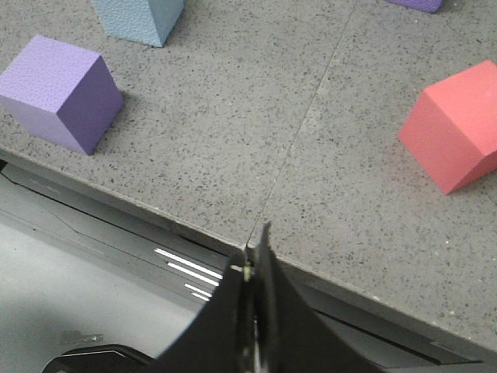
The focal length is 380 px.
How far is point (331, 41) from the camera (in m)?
0.375
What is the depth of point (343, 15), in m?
0.391
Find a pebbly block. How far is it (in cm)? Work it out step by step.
Pixel: (142, 21)
Endpoints: (102, 23), (175, 23)
Size in pixels = 175 - 102 = 73 px
True size ≈ 6.9 cm
Depth = focal length * true size / size in pixels = 380 * 6.9 / 73 = 35.9 cm
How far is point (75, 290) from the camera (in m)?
1.141
